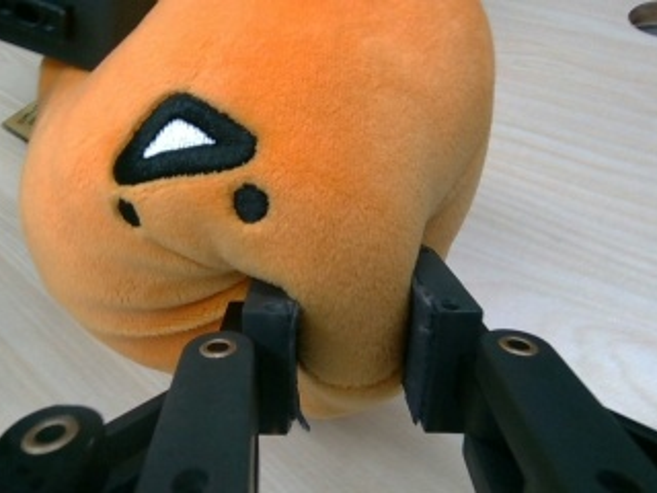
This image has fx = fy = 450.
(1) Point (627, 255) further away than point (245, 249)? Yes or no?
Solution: yes
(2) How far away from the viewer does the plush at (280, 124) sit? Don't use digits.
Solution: three inches
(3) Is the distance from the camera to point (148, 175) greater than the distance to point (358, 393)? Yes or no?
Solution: no
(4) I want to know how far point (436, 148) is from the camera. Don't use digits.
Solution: three inches
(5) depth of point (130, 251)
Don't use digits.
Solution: three inches
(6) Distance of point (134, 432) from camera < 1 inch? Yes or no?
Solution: no
